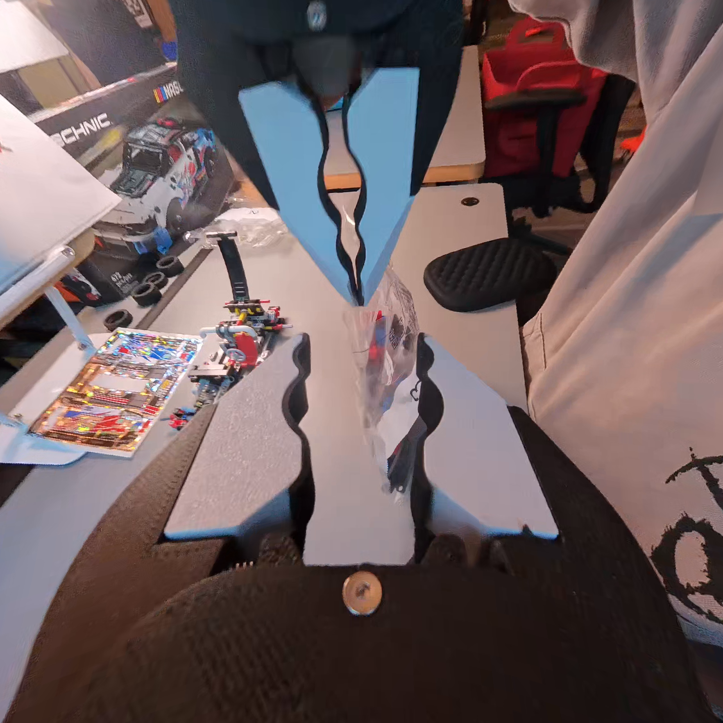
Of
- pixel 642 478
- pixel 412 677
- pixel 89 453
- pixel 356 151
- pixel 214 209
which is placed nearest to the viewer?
pixel 412 677

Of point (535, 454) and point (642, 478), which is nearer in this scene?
point (535, 454)

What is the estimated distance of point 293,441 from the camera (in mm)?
81

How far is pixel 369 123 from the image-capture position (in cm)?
12.1

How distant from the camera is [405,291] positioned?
0.710 ft

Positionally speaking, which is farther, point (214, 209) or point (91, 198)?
point (214, 209)

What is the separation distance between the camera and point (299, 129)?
12.1 cm

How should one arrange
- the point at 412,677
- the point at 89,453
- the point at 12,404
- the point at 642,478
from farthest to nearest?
the point at 12,404
the point at 89,453
the point at 642,478
the point at 412,677

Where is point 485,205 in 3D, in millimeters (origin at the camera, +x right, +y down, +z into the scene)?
(244, -303, 645)

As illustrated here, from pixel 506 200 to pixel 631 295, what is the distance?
42.02 inches

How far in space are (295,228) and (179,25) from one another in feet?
0.22

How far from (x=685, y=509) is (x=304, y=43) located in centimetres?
31.2

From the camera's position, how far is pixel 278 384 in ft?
0.33

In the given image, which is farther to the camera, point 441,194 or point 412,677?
point 441,194

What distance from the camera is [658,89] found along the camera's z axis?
25.7cm

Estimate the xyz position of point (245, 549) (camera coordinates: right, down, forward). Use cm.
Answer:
(-2.2, 3.7, 6.4)

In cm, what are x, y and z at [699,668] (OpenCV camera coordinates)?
(24.1, 21.8, 22.7)

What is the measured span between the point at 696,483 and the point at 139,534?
0.933ft

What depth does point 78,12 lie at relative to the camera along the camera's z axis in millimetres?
554

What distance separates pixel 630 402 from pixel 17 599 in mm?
573

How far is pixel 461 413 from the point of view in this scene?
0.296ft

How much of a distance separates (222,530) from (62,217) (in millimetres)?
545

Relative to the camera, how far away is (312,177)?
132mm
